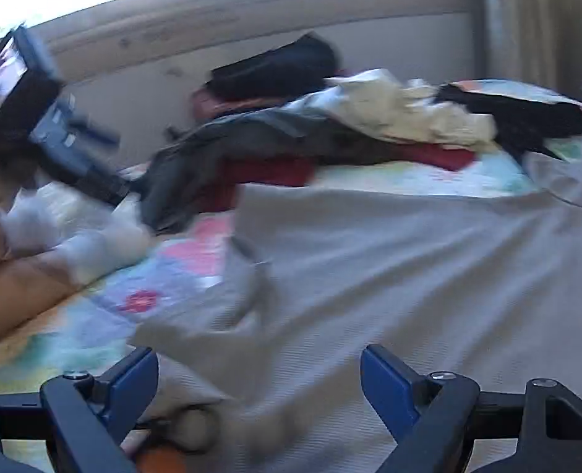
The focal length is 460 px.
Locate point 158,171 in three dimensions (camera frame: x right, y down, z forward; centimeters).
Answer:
(-19.9, -9.9, 67.4)

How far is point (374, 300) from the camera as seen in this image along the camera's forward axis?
435 millimetres

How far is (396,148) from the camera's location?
2.422ft

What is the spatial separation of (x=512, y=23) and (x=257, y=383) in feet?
4.390

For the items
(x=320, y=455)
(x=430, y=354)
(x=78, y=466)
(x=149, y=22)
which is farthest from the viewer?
(x=149, y=22)

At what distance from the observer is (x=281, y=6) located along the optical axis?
120.9 centimetres

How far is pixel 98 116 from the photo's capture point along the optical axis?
46.00 inches

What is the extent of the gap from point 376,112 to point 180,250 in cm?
38.7

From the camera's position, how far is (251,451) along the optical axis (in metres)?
0.315

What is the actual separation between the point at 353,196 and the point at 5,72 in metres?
0.440

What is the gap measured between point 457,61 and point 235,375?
1442mm

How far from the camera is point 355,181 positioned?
674 mm

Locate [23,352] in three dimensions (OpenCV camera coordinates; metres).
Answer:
(-0.302, 0.132, 0.448)

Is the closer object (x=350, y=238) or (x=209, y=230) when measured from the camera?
(x=350, y=238)

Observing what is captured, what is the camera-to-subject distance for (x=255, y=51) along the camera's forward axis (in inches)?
48.63

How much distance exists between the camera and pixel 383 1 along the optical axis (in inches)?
51.22

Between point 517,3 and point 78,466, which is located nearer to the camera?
point 78,466

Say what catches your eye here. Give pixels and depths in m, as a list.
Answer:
- grey garment (482, 267): 0.452 m
